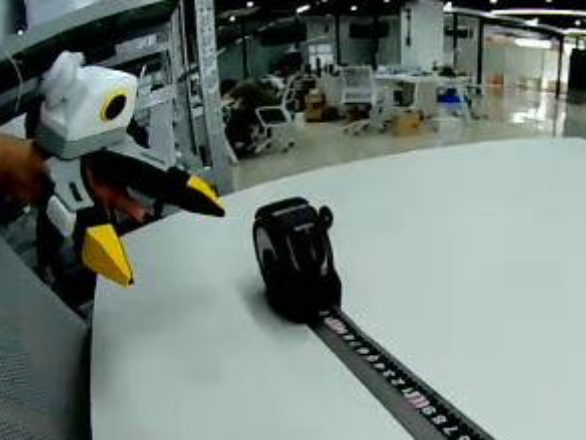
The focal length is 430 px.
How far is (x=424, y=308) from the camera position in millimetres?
308

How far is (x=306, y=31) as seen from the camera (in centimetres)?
555.9

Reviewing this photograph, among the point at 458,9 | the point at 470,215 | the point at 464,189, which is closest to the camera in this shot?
the point at 470,215

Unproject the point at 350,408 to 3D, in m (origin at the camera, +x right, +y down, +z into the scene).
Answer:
(0.031, 0.108, 0.226)

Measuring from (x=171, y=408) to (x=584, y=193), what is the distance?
23.82 inches

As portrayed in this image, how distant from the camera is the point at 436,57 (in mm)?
5290

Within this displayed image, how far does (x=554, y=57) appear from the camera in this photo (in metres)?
4.850

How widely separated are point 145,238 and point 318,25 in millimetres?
5667

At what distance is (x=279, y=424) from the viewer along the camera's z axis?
0.736 ft

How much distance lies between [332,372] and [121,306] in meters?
0.270

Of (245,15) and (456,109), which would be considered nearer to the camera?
(456,109)

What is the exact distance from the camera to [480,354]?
248 millimetres

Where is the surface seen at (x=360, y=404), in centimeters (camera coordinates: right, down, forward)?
(3.7, 10.7, 22.8)

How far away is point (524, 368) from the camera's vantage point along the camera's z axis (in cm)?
22.7

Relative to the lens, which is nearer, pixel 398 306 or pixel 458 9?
pixel 398 306

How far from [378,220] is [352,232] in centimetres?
4.2

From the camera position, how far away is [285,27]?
549.2 cm

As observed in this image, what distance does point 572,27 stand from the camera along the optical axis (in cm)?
478.2

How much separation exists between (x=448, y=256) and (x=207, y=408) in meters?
0.258

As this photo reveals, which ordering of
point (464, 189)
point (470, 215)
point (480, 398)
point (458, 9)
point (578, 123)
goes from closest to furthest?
point (480, 398) → point (470, 215) → point (464, 189) → point (578, 123) → point (458, 9)

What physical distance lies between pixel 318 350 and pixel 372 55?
5.966 m

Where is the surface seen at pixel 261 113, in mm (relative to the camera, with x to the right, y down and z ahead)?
(-317, -961, 3765)

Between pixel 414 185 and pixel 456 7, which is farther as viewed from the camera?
pixel 456 7
